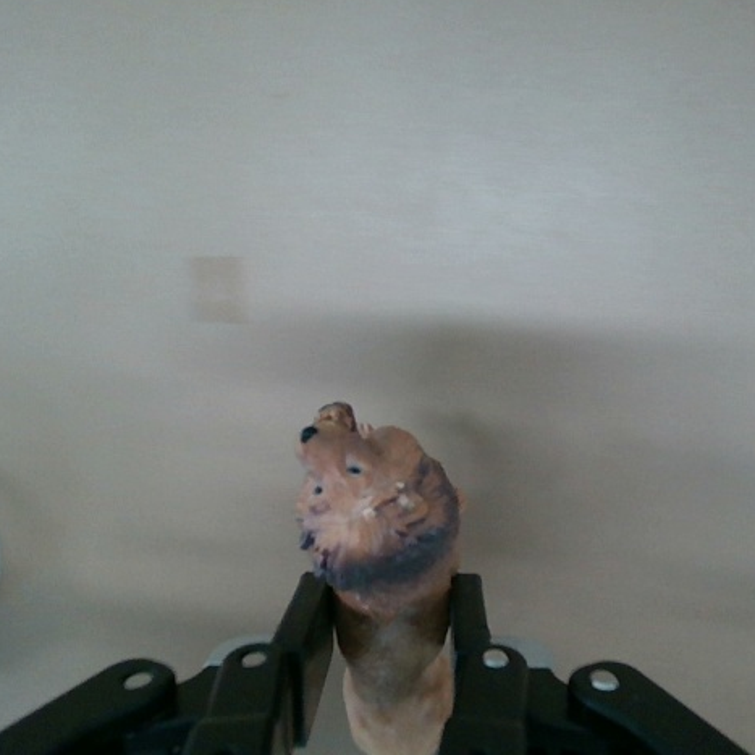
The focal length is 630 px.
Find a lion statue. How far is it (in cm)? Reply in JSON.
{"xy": [375, 537], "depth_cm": 11.9}
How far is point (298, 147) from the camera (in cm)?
26.4
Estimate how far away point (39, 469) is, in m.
0.30
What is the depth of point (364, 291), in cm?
27.2
